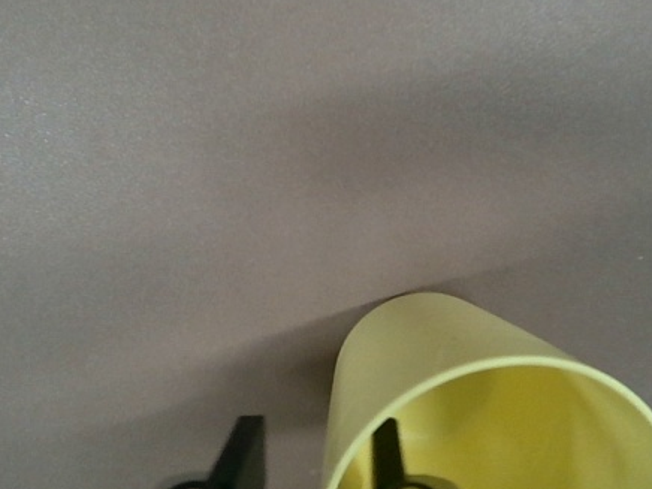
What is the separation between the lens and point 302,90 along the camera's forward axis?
6.91 inches

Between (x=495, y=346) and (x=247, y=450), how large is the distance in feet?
0.219

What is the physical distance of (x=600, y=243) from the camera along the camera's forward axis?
0.622ft

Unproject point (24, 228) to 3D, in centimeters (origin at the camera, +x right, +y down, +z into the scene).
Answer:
(-9.1, -0.5, 18.0)

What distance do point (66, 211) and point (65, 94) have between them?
34 millimetres

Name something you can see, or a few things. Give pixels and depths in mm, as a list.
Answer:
- cup (504, 464): 169 mm

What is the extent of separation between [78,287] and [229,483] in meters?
0.089

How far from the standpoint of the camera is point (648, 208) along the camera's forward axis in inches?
7.40

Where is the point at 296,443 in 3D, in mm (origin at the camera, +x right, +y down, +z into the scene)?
(-10, 68, 199)

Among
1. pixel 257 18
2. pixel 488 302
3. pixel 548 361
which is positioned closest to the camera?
pixel 548 361

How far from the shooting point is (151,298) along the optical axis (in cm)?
18.6

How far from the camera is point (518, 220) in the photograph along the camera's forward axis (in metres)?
0.187

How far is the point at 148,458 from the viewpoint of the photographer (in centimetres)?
19.7

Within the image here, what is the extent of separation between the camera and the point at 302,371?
0.635 ft

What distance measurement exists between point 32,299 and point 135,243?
37mm

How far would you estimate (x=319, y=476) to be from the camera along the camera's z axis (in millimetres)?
202

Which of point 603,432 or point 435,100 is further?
point 435,100

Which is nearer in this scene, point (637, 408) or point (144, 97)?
point (637, 408)
